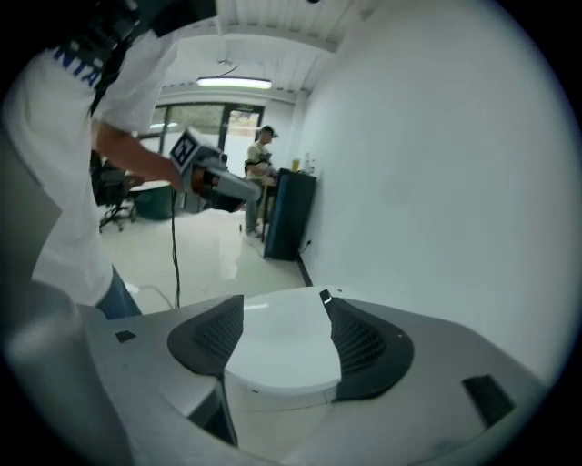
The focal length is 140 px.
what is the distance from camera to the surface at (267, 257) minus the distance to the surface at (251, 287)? 0.52 m
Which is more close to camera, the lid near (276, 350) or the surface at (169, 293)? the lid near (276, 350)
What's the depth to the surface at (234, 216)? 2.96 m
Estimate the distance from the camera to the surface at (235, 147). 2.84 m
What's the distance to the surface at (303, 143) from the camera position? 2.15 m
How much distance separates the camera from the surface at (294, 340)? 0.37 m
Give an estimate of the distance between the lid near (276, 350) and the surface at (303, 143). 2.64 m
